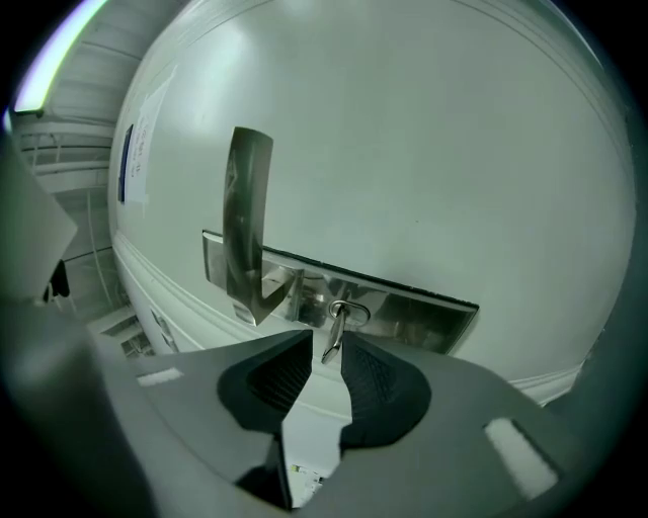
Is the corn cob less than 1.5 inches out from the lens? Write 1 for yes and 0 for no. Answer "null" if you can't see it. null
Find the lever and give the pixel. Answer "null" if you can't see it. (247,219)
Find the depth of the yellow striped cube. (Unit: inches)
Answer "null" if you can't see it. null
